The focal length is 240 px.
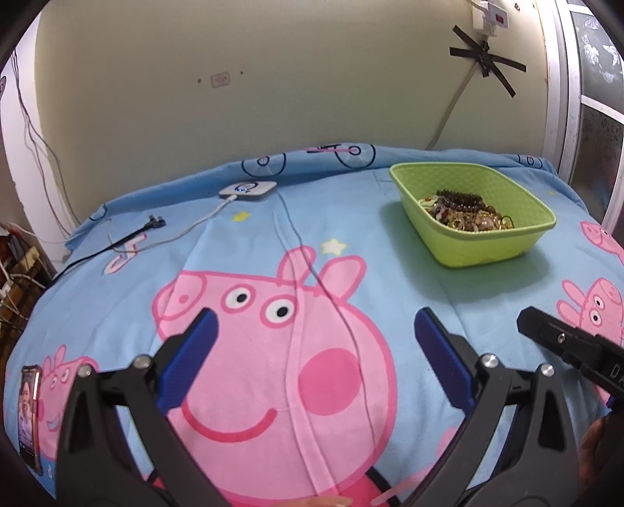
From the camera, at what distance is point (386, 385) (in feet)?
0.43

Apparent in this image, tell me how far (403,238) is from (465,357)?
191mm

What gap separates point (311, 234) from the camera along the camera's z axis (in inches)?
10.70

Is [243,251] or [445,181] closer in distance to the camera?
[243,251]

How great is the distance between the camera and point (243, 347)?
0.550 feet

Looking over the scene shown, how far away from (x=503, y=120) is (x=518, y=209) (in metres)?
0.31

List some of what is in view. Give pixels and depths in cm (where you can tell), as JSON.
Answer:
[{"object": "black cable", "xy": [137, 234]}, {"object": "white charger puck", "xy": [248, 189], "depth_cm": 37.9}, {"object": "phone", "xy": [29, 413]}, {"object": "Peppa Pig bedsheet", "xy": [273, 312], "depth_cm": 19.2}, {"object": "lime green plastic bin", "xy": [490, 250], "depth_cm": 17.4}]

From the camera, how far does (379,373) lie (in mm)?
140

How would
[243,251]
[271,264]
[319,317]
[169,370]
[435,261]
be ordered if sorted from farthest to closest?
[243,251]
[271,264]
[435,261]
[319,317]
[169,370]

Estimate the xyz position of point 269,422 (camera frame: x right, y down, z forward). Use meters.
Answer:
(-0.029, 0.110, 0.120)

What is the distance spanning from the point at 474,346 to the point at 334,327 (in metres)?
0.11

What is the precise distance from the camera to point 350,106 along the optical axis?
35.8 centimetres

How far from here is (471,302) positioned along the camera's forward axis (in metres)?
0.17

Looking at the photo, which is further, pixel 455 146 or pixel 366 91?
pixel 455 146

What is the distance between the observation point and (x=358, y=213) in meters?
0.30

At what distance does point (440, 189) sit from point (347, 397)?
291 millimetres

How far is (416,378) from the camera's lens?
13.1 cm

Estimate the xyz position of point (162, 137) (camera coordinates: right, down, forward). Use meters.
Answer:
(-0.291, -0.211, 0.356)
